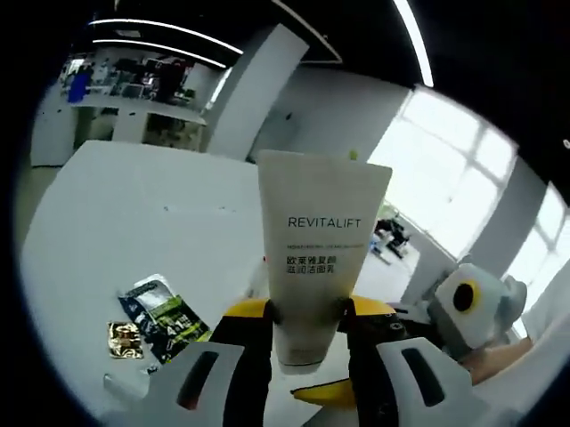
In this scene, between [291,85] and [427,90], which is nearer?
[427,90]

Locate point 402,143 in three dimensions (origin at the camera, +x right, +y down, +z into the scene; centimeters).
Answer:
(124.5, -95.4, 200.9)

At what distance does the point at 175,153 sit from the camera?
744 mm

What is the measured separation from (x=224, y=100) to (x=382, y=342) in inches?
113.38

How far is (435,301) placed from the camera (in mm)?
132

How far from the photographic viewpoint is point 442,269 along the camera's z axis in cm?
167.8

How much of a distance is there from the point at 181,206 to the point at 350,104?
8.871ft

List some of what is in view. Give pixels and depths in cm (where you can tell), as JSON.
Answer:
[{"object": "white Revitalift tube", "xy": [322, 258], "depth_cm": 8.4}, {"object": "small gold packet", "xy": [125, 337]}, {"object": "white round table", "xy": [107, 213]}, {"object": "dark green sachet", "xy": [160, 311], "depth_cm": 21.9}]

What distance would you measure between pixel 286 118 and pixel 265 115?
0.526 m

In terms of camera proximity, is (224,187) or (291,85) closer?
(224,187)

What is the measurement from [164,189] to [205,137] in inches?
94.90

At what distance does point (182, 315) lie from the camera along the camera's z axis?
24.2cm

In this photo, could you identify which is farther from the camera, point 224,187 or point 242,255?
point 224,187

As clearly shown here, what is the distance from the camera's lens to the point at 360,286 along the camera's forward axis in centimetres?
60.3

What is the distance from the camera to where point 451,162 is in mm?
1642

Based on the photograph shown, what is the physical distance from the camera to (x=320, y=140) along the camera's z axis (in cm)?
266.2

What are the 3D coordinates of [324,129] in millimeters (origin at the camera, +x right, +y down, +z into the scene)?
(320, -1356, 2609)

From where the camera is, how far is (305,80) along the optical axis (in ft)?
8.982
